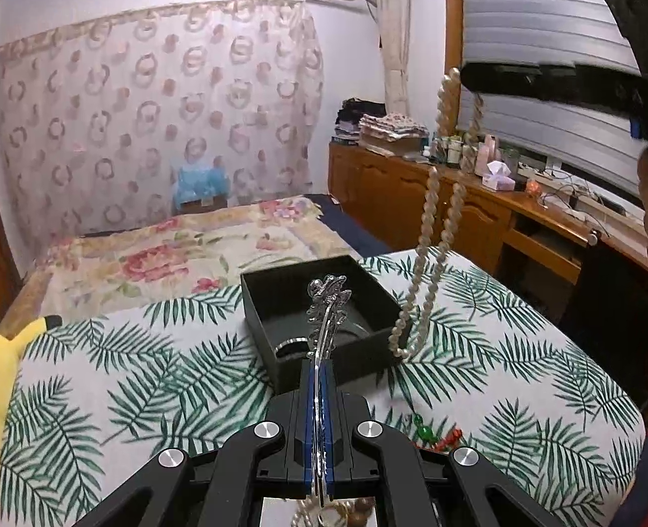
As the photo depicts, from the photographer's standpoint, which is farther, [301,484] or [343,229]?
[343,229]

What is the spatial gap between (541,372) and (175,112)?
2145 millimetres

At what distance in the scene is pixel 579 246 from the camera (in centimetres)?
97.3

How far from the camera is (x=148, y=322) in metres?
0.314

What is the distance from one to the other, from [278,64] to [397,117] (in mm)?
892

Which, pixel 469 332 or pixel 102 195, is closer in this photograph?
pixel 469 332

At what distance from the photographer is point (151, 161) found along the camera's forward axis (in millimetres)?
1709

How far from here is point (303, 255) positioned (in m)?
1.088

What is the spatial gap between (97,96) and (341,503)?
220.2 cm

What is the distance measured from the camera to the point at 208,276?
0.945m

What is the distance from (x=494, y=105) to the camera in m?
1.470

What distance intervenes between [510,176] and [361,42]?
1.559 meters

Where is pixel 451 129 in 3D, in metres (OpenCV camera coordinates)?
(0.831, -0.895, 1.767)

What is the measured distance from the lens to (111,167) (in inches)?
61.83

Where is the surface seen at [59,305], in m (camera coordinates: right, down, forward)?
(-0.834, 0.108, 0.696)

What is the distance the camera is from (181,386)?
24.5cm

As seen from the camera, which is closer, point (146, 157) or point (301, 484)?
point (301, 484)

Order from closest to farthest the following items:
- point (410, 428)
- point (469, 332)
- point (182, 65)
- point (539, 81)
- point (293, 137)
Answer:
point (539, 81), point (410, 428), point (469, 332), point (182, 65), point (293, 137)

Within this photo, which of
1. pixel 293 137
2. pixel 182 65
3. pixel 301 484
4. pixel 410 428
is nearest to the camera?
pixel 301 484

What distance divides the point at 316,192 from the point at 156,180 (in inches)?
48.23

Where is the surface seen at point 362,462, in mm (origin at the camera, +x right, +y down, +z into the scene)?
(10, 51, 67)

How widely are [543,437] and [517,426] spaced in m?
0.034

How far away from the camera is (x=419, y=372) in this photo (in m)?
0.281
